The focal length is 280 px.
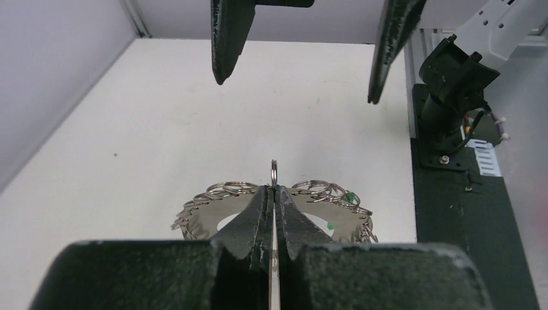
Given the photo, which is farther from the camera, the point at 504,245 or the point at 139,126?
the point at 139,126

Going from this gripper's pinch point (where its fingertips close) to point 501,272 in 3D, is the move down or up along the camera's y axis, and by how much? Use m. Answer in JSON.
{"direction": "down", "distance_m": 0.124}

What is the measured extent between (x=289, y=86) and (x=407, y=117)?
0.233 meters

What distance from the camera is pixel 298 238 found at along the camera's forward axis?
0.080 meters

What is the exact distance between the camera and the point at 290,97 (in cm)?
56.0

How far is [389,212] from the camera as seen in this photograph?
0.403 metres

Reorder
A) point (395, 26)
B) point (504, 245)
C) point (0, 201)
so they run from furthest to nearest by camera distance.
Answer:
point (0, 201) > point (504, 245) > point (395, 26)

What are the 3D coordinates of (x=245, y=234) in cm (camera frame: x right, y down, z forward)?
(-0.9, 2.3, 8.3)

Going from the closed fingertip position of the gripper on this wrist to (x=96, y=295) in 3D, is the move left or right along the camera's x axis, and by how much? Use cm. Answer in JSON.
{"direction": "left", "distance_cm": 1.8}

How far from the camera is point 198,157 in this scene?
492 mm

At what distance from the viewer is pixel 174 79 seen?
0.627 m

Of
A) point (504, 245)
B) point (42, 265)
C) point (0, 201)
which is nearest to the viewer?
point (504, 245)

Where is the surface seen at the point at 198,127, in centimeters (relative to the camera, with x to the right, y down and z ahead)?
(-15.1, -5.7, 53.4)

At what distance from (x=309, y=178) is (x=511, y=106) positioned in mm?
390

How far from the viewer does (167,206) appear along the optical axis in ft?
1.444

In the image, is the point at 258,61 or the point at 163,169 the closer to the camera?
the point at 163,169

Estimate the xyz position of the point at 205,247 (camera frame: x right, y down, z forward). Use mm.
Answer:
(-9, 11, 34)

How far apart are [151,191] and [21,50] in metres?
0.375

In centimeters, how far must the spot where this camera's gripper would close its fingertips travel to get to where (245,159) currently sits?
33.4

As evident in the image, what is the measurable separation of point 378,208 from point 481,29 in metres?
0.266

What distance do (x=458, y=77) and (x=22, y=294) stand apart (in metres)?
0.655

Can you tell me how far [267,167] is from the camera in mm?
466

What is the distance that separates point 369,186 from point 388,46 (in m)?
0.317

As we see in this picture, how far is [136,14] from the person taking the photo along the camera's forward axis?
30.46 inches

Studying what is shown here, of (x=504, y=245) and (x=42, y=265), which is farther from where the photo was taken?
(x=42, y=265)

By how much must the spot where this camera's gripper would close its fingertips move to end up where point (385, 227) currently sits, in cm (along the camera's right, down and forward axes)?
(15.2, 7.9, 24.1)

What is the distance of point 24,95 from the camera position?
1.721 ft
